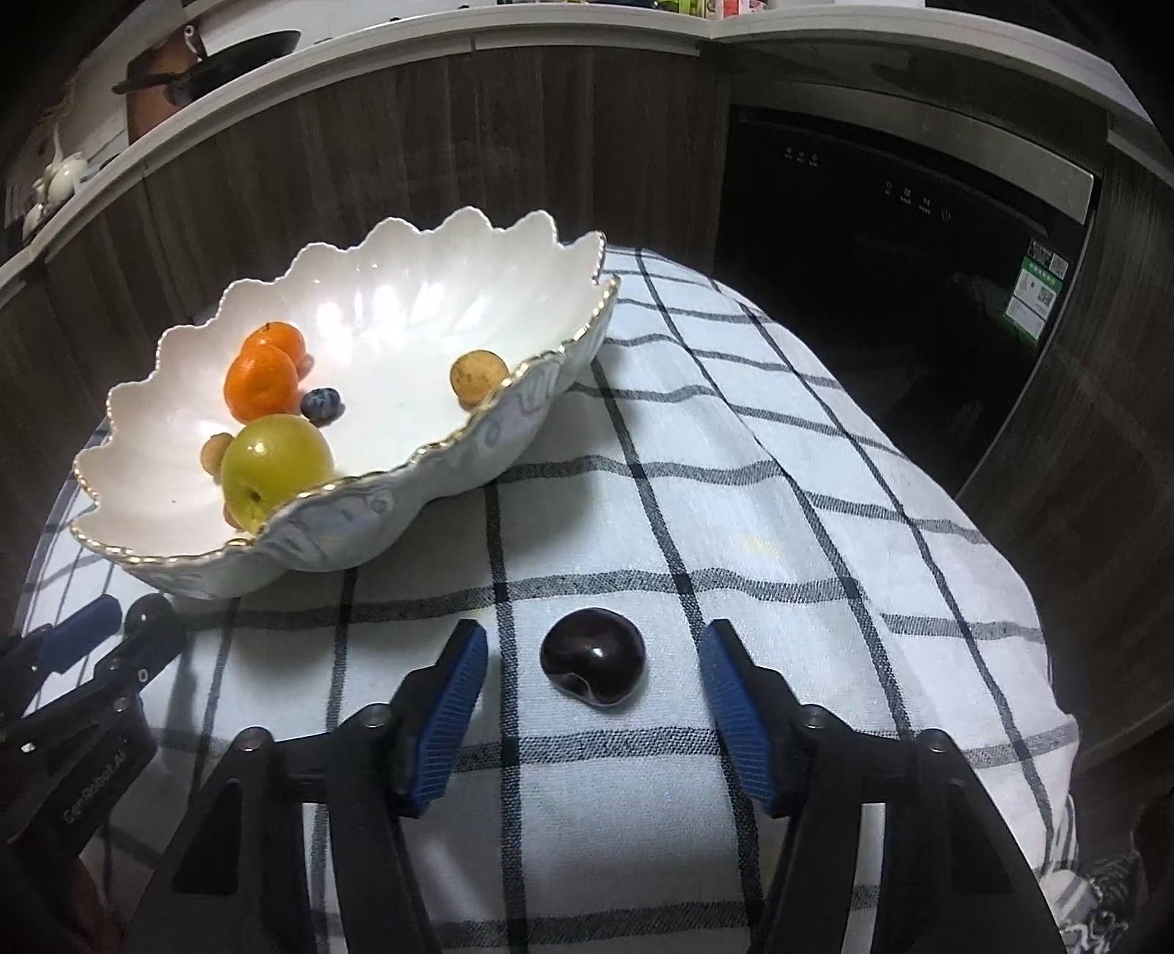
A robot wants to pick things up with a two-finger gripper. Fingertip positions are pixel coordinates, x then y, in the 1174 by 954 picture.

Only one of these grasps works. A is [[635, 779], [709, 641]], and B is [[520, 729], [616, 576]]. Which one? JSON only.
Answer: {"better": "B", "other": "misses"}

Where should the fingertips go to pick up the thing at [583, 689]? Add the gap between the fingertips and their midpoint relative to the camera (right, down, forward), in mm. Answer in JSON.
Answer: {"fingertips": [[507, 671], [680, 649]], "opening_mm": 50, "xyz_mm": [0, 44, 124]}

